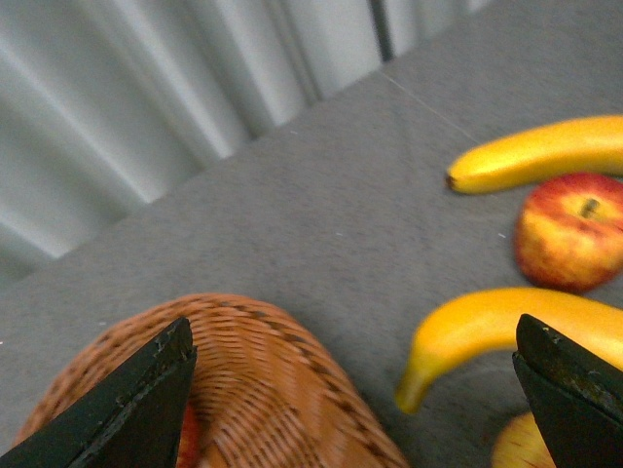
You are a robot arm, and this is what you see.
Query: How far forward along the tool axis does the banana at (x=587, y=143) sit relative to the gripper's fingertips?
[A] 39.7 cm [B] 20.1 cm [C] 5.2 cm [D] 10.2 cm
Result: B
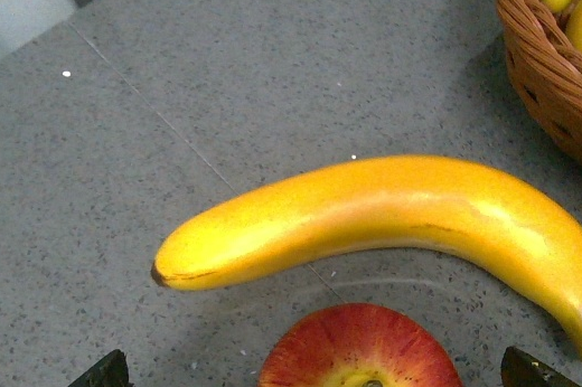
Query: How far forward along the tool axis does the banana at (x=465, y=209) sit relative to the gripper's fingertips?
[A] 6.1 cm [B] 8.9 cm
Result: B
